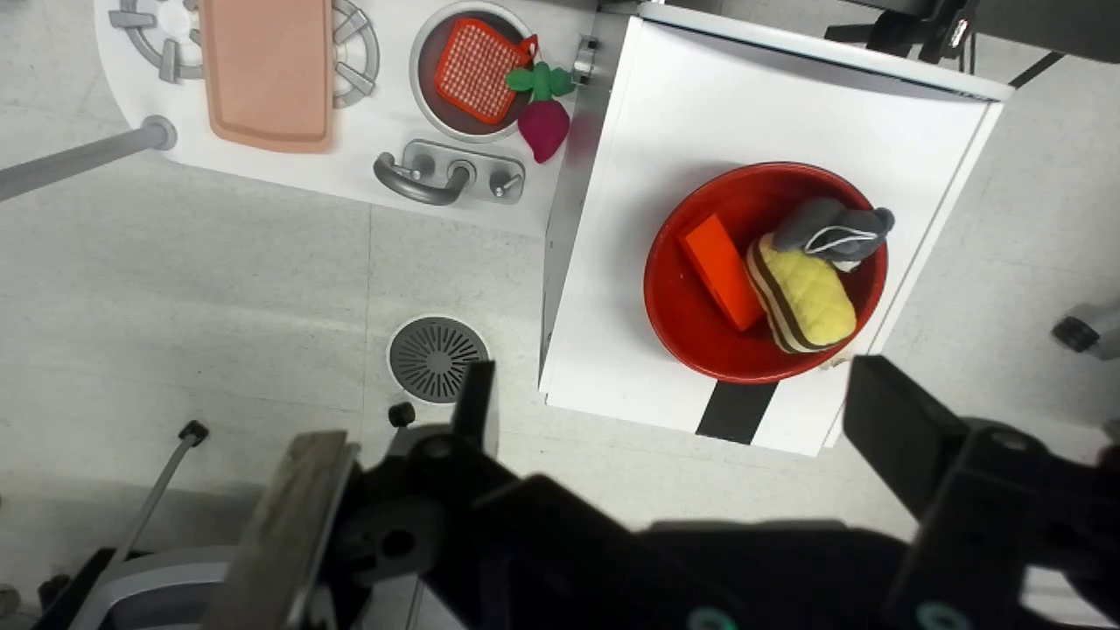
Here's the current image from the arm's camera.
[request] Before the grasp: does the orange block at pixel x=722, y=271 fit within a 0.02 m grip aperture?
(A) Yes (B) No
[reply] B
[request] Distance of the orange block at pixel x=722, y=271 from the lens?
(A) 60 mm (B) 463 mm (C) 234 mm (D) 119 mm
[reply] B
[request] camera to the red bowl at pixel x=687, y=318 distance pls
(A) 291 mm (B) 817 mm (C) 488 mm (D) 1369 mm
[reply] C
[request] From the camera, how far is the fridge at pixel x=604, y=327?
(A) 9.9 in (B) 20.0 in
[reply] B
